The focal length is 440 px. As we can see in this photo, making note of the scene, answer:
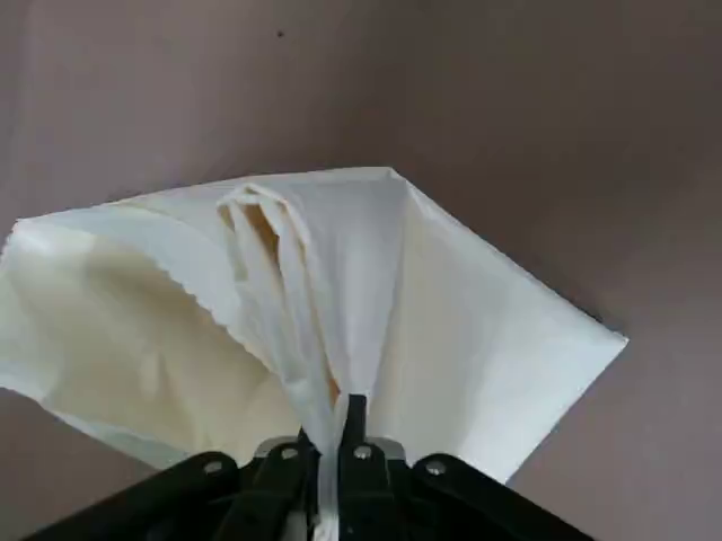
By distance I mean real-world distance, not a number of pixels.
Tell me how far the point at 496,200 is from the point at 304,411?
0.201 metres

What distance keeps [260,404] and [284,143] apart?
155 millimetres

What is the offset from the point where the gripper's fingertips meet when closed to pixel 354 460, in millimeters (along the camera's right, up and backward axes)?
(6, 6, 49)

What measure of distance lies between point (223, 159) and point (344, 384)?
18.8 cm

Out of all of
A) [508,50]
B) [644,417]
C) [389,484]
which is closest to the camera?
[389,484]

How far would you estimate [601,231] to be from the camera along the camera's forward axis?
0.284 metres

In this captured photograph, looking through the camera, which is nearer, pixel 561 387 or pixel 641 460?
pixel 561 387

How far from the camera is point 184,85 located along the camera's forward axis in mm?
264

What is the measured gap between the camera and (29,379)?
0.218 metres

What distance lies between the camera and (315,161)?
0.895 ft

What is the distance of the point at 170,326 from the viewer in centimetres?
23.0

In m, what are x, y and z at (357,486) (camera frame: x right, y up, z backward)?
(-0.001, -0.044, -0.092)

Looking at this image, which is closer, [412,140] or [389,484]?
[389,484]

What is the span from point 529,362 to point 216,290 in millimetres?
202

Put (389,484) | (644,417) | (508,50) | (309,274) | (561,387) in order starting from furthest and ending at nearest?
(644,417) > (561,387) > (508,50) > (309,274) > (389,484)

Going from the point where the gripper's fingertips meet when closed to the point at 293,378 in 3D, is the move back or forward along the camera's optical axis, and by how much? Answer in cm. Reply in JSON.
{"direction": "back", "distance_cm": 2.3}

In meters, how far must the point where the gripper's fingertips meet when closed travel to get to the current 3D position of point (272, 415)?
0.088

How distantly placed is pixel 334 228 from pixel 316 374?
1.85 inches

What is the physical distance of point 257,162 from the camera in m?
0.273

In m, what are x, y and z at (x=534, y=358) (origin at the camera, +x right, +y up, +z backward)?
(0.108, -0.052, -0.276)

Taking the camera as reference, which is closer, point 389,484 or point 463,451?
point 389,484

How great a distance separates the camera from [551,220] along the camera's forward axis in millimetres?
282

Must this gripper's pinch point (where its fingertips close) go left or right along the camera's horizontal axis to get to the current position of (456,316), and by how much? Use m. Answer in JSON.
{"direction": "right", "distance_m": 0.063}

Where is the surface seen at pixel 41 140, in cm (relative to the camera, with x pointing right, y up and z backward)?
(-20.1, 8.5, -27.1)

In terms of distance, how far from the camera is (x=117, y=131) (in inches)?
10.61

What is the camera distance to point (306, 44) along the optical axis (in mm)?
259

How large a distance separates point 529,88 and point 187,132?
0.693 feet
